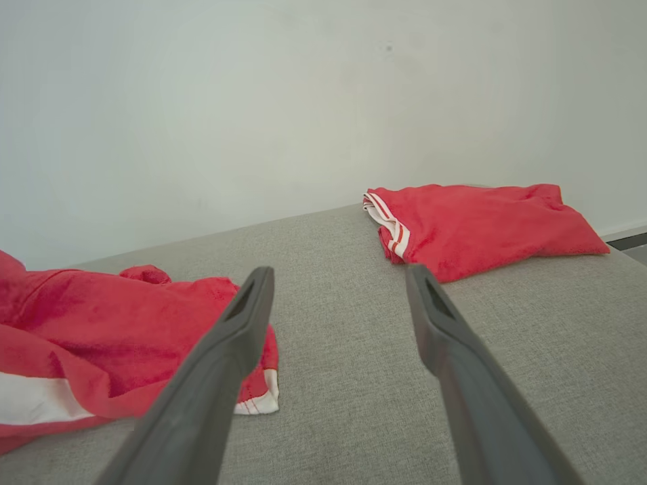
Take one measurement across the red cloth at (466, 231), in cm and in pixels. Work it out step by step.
True span ≈ 20.7 cm
Opposite edges: (380, 237), (587, 223)
Span in pixels = √((587 − 380)² + (237 − 223)²) = 207 px
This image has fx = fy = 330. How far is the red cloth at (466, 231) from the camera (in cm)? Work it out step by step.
Distance from the camera = focal length × true span ÷ span in pixels = 330 × 20.7 ÷ 207 = 33.0 cm
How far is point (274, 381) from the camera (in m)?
0.221
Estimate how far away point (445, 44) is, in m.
0.559
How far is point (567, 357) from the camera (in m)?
0.218
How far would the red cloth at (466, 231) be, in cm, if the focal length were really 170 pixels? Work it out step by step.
Distance from the camera = focal length × true span ÷ span in pixels = 170 × 20.7 ÷ 207 = 17.0 cm
